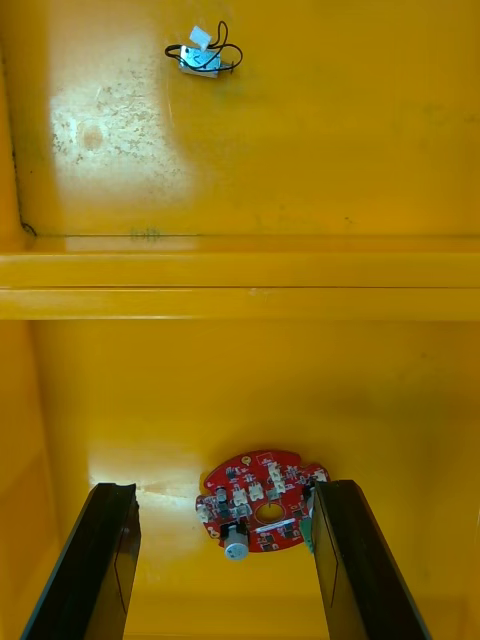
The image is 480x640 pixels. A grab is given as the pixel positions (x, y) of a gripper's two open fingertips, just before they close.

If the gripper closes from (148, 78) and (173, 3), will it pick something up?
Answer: No

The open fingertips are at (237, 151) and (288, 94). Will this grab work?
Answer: No

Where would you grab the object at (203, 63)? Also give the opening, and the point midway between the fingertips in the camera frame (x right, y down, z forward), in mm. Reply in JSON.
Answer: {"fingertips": [[178, 92], [228, 32]], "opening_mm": 40, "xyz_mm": [-14, -132, 207]}

